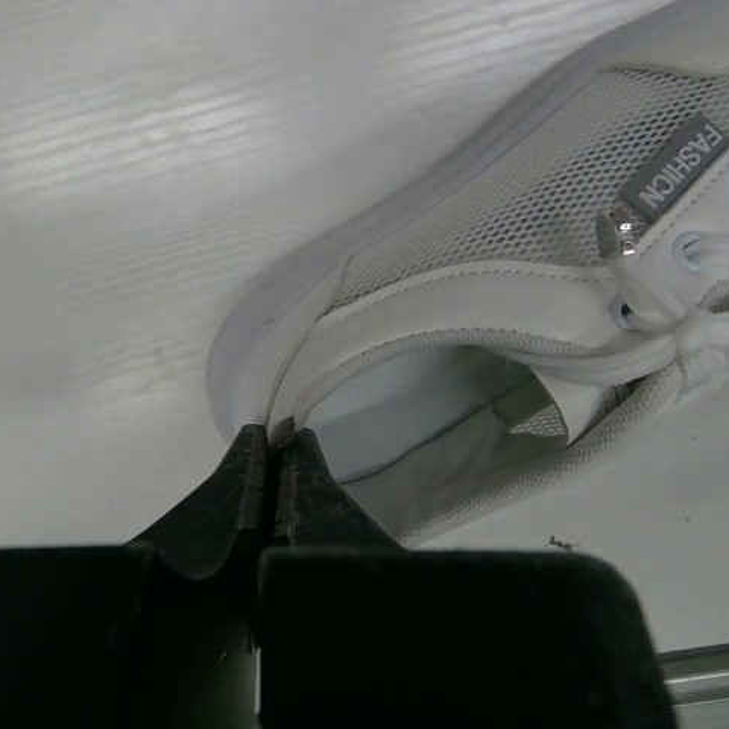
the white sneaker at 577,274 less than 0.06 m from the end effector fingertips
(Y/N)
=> N
